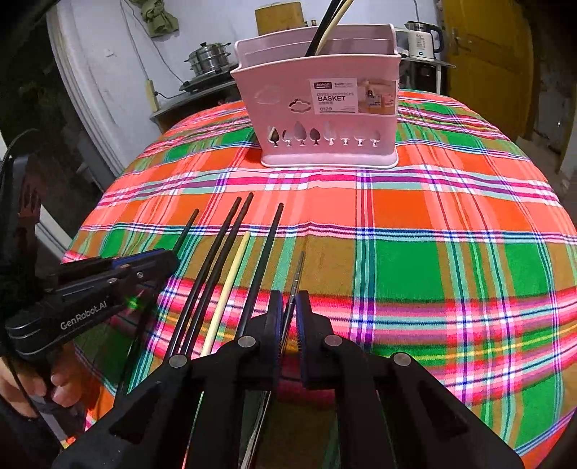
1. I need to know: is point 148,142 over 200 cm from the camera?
no
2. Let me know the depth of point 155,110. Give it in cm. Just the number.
105.9
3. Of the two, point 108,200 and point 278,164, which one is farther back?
point 108,200
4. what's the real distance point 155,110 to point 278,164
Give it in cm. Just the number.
141.2
